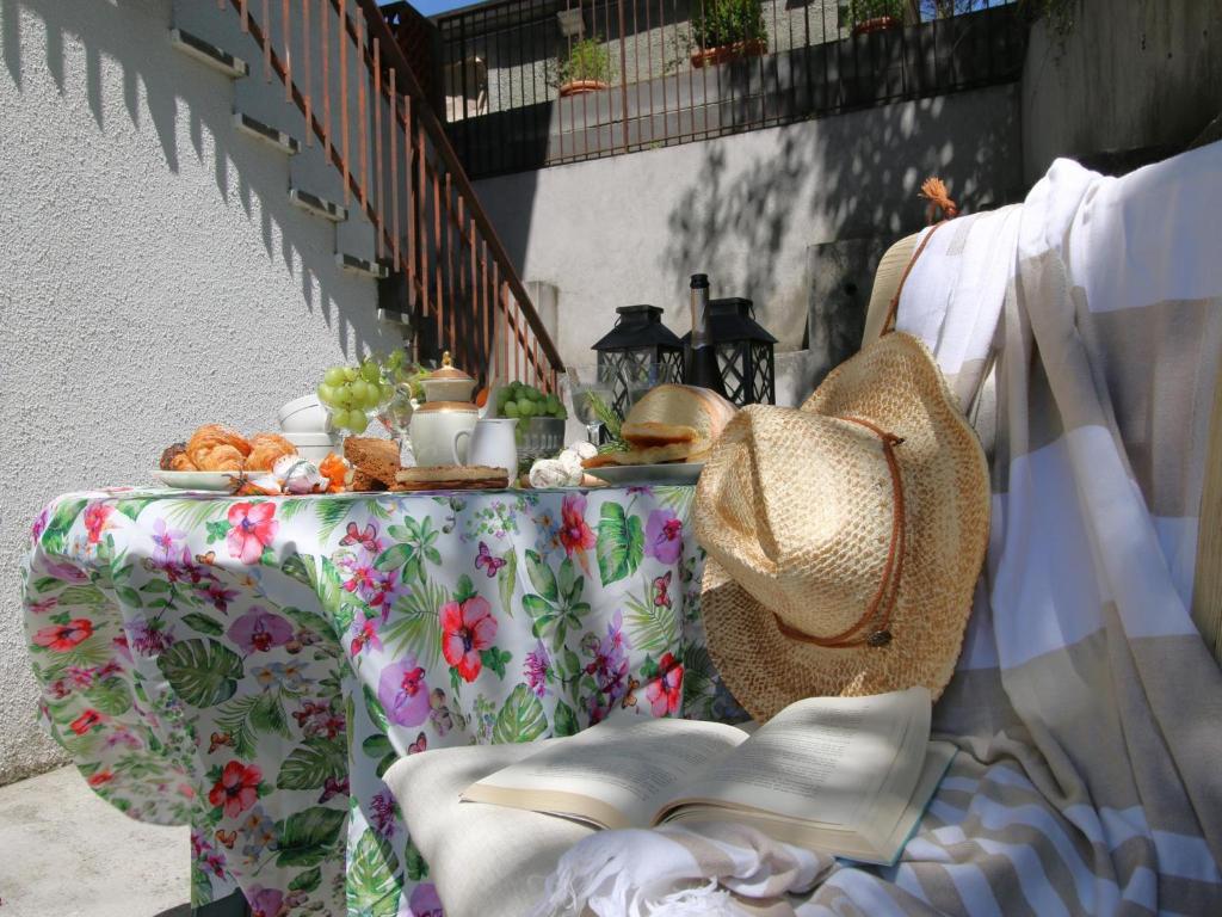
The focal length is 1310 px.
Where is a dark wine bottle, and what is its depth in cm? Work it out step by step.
Location: (703, 342)
Edge pixels: (697, 274), (707, 388)
Apparent span = sqrt((707 - 697)^2 + (388 - 274)^2) = 114 px
Physical span ≈ 13.9 cm
Depth = focal length * physical span / apparent span = 1310 * 13.9 / 114 = 159.7 cm
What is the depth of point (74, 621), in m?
1.253
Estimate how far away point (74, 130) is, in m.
2.098
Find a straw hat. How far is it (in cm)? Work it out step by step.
Location: (843, 535)
Edge pixels: (765, 718), (915, 340)
Apparent span = sqrt((915 - 765)^2 + (718 - 340)^2) = 407 px
Physical span ≈ 36.0 cm
Depth = focal length * physical span / apparent span = 1310 * 36.0 / 407 = 115.9 cm
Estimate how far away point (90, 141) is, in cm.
213.2
